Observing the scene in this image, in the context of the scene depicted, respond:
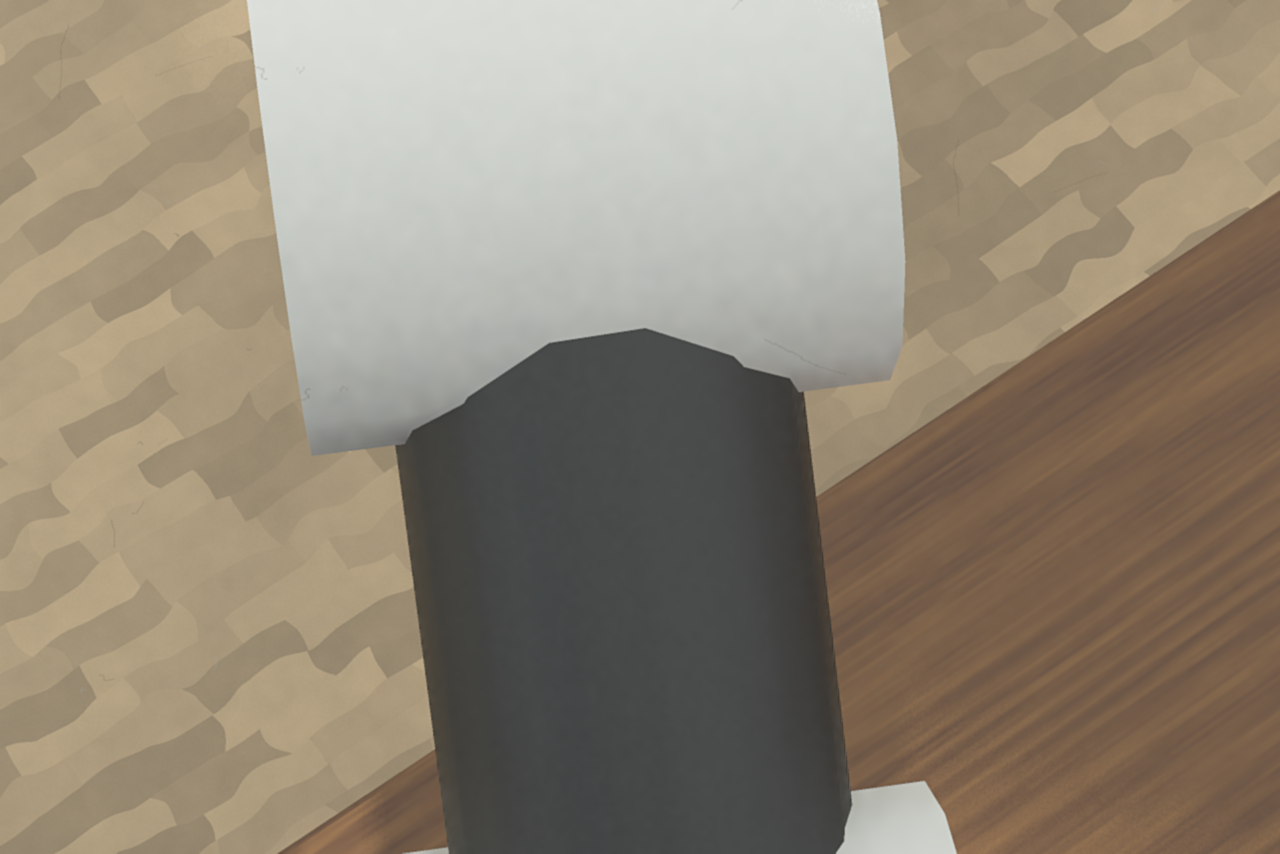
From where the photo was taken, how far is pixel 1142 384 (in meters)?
0.813

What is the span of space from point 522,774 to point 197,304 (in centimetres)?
120.0

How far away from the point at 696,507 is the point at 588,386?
2.4 cm

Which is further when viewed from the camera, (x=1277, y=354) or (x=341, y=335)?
(x=1277, y=354)

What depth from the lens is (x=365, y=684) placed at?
1.615m

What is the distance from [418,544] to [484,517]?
0.067 ft

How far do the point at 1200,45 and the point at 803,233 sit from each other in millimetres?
1301

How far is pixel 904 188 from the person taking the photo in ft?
5.702

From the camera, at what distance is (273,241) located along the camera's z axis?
1.724 metres

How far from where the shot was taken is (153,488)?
166.1cm

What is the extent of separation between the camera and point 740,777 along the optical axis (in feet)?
1.730

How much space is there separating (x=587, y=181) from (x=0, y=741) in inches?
45.08

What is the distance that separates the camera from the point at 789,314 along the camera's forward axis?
51.8cm

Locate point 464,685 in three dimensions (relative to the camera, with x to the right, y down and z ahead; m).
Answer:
(-0.026, 0.038, 0.534)

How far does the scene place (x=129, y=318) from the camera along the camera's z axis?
5.591ft

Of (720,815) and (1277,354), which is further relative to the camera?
(1277,354)

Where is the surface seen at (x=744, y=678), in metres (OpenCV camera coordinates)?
(0.015, 0.036, 0.527)

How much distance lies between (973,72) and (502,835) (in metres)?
1.271

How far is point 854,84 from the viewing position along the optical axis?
1.661 ft

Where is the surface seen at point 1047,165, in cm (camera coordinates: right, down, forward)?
(19.5, -12.5, 174.4)
